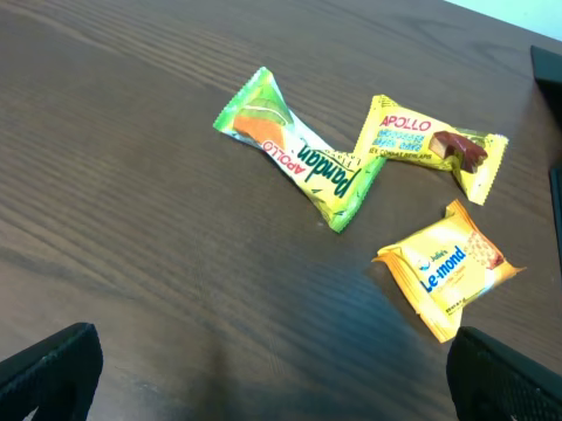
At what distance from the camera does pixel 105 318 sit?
194mm

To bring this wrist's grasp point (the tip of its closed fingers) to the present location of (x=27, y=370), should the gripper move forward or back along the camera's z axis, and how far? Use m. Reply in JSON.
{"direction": "back", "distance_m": 0.027}

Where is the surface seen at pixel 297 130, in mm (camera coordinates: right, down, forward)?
(11, -53, 253)

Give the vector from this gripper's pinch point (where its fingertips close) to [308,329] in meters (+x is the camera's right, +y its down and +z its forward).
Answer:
(0.018, 0.032, 0.115)

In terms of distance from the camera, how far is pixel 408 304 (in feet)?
0.754

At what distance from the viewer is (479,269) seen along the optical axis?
222 mm

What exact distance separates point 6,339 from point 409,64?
1.328ft

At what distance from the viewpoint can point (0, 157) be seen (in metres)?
0.240

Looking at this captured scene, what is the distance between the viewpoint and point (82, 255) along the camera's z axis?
21.1 cm

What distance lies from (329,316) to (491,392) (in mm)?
141

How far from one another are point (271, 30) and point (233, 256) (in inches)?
10.51

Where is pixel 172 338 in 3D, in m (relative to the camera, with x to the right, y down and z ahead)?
(-0.056, 0.066, 0.194)

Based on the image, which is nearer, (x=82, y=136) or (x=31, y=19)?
(x=82, y=136)

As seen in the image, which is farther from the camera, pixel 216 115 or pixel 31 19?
pixel 31 19

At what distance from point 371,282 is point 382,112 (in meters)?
0.136

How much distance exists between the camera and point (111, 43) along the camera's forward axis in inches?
13.02

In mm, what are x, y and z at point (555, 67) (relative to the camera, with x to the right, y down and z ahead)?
(322, -168, 449)

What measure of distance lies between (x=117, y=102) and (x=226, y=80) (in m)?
0.093

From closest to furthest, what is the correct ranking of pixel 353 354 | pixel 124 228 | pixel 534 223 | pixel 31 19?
pixel 353 354 < pixel 124 228 < pixel 534 223 < pixel 31 19

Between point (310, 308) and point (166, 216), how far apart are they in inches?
4.09

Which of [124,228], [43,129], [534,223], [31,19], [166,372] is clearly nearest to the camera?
[166,372]

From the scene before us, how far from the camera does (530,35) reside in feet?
1.637

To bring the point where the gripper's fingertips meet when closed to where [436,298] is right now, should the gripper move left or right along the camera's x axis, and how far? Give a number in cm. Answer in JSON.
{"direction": "right", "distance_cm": 9.0}

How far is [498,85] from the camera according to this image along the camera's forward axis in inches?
15.90

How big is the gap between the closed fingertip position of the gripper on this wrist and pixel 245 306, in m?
0.119

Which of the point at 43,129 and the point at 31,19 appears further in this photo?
the point at 31,19

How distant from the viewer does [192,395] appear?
0.180 metres
